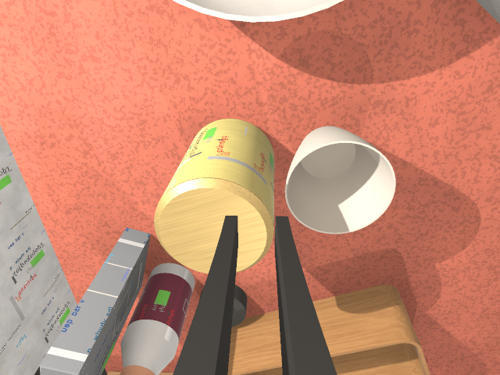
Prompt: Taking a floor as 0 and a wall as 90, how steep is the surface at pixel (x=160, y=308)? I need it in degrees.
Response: 90

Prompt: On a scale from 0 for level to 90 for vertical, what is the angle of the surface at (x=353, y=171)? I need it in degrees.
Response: 75

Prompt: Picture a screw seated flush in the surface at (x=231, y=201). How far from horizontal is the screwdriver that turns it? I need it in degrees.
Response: 90

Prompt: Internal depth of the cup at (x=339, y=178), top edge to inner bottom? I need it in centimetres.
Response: 6.2

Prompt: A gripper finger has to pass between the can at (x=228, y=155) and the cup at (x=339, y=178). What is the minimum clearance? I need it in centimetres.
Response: 0.8

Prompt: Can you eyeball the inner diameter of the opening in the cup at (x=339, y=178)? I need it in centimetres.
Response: 7.3

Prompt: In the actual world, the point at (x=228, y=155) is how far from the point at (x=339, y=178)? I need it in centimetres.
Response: 12.1

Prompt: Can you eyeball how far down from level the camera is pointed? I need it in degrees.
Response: 59

